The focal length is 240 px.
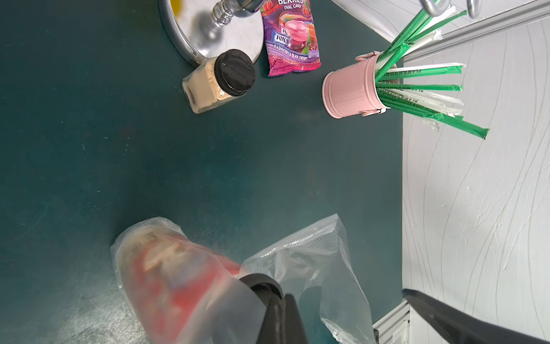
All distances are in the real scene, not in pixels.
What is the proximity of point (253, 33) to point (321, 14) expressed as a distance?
203 millimetres

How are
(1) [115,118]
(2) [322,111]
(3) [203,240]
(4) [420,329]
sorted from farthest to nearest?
1. (4) [420,329]
2. (2) [322,111]
3. (3) [203,240]
4. (1) [115,118]

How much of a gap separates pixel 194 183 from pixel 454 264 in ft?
2.38

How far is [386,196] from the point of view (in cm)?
64.9

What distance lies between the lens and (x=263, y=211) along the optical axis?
0.40 meters

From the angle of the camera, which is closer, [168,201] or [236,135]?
[168,201]

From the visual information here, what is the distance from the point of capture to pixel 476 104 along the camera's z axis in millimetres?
604

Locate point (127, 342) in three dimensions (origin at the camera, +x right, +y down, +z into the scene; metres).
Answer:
(-0.171, 0.185, 0.276)

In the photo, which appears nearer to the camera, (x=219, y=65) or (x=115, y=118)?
(x=219, y=65)

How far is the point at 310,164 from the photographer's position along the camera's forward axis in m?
0.46

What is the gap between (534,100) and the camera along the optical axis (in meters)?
0.52

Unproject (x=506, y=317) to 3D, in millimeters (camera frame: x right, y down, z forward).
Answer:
(567, 334, 561)

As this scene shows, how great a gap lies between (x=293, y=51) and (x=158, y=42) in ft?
0.67

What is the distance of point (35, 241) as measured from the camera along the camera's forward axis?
0.759ft

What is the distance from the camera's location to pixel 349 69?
0.44 metres

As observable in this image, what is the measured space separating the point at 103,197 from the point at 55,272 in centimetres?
7.9

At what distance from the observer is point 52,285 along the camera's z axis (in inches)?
9.37

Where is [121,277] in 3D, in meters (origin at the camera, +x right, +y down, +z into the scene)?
(-0.157, 0.101, 0.245)

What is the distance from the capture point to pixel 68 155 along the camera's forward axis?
0.807 feet

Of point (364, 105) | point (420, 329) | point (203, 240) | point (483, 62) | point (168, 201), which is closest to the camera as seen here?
point (168, 201)

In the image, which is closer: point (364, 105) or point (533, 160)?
point (364, 105)
